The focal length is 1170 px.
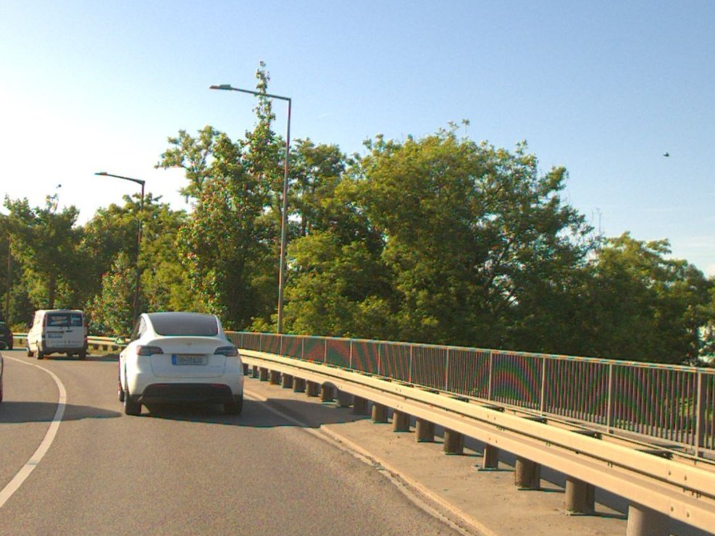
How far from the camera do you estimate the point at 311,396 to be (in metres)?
21.8

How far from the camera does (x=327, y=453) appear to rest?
1347 centimetres

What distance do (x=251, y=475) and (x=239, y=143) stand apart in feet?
115

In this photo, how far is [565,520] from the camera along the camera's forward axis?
28.7 ft

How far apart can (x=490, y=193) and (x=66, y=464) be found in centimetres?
3117

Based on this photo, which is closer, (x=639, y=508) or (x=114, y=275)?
(x=639, y=508)

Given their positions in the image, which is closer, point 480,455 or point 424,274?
point 480,455

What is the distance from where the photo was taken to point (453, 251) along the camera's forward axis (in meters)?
38.9

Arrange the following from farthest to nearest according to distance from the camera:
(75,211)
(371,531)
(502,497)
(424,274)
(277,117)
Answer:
1. (75,211)
2. (277,117)
3. (424,274)
4. (502,497)
5. (371,531)

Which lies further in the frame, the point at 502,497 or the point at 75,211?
the point at 75,211

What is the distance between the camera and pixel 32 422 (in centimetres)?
1733

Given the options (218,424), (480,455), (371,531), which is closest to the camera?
(371,531)

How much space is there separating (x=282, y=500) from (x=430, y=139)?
107 ft

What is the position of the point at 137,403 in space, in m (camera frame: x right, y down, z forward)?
(-3.45, 2.01, 18.06)

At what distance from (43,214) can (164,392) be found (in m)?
49.5

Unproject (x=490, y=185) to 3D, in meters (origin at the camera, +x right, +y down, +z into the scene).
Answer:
(4.76, -2.79, 42.36)

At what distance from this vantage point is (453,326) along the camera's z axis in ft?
135

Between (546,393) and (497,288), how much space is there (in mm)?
24962

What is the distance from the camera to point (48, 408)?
1982cm

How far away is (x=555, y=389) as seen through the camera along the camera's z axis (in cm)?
1777

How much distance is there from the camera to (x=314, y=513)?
368 inches

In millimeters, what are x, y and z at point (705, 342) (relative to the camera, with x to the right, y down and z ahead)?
(15693, 3227, 53968)

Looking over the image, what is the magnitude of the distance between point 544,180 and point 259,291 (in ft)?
51.5
